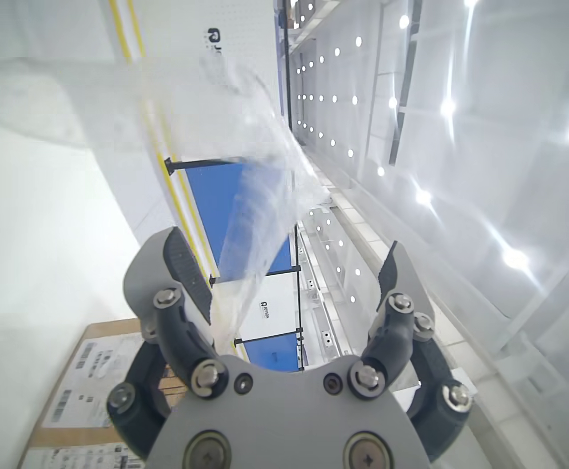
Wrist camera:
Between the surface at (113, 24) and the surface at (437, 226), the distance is 29.8 feet.
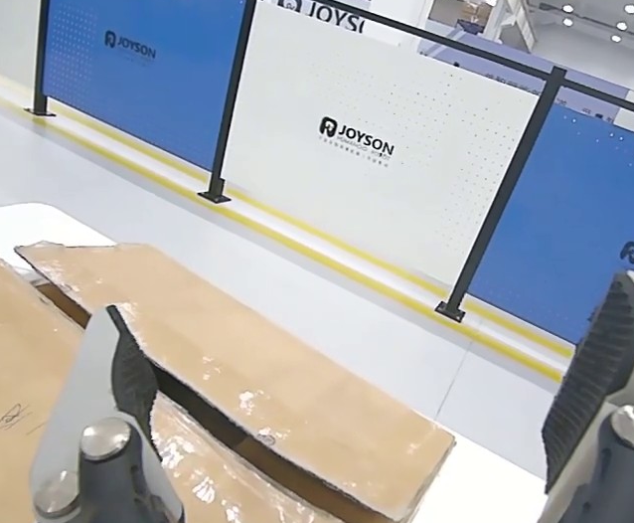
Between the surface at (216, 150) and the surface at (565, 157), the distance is 5.8 feet.
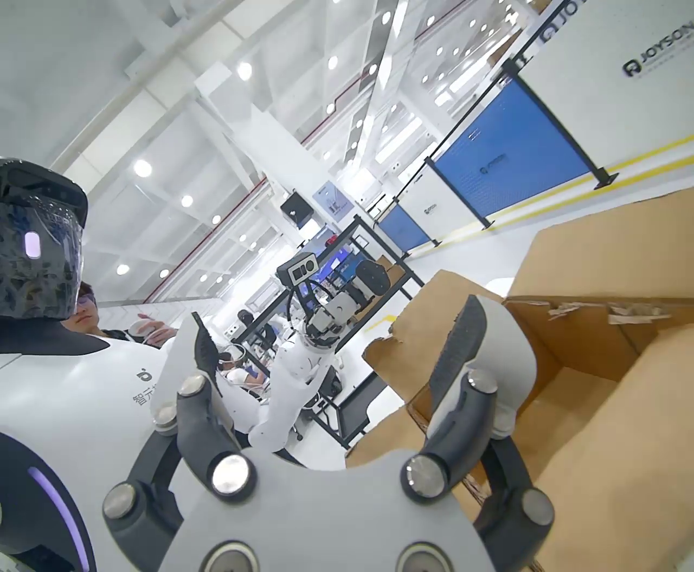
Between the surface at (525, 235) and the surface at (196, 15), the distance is 15.4 feet.
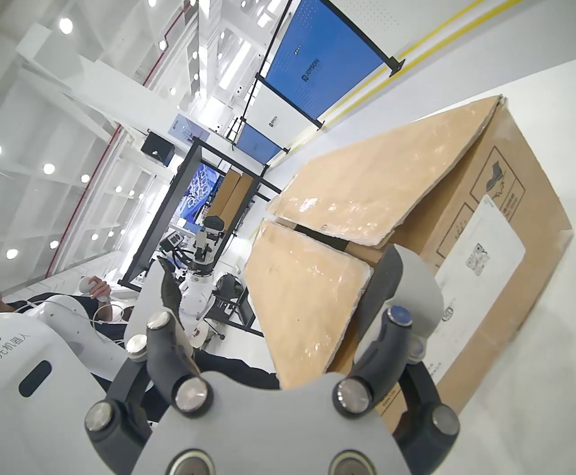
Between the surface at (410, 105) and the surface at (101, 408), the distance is 6.8 feet.
